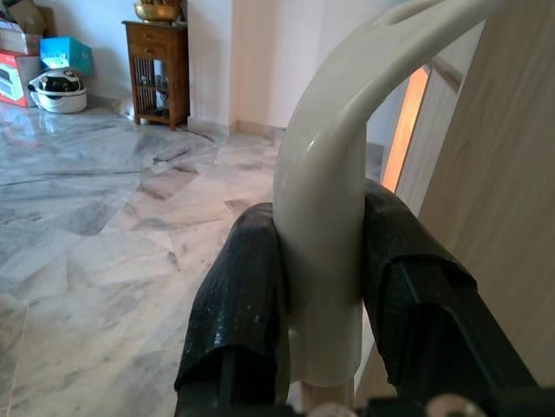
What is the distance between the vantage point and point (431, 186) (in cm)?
47.0

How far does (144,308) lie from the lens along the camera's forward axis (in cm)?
102.4

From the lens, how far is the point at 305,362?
92 mm

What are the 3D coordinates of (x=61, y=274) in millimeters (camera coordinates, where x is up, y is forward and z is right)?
(-224, 1129, -698)

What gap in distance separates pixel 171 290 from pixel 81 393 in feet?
1.173

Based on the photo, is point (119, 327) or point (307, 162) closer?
point (307, 162)

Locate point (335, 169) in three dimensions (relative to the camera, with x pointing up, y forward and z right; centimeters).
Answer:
(0.6, 6.5, 1.1)

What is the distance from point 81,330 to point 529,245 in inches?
40.36

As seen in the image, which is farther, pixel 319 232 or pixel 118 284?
pixel 118 284

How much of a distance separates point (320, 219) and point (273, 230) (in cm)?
1.1

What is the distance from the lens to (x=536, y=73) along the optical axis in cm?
38.1

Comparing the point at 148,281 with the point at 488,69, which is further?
the point at 148,281

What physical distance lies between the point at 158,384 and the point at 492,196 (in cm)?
80.5

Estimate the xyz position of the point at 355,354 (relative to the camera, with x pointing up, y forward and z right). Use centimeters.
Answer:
(-4.2, 9.7, 2.1)

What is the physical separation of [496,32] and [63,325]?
1127 mm

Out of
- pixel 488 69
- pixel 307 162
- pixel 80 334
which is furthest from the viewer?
pixel 80 334

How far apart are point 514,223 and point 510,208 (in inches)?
0.91

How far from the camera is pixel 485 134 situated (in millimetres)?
423

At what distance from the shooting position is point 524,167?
424 mm

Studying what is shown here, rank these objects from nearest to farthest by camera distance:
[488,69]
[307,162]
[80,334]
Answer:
[307,162] → [488,69] → [80,334]

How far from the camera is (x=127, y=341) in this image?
0.923 metres

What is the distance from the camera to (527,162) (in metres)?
0.421

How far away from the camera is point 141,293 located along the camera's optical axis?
1.079m
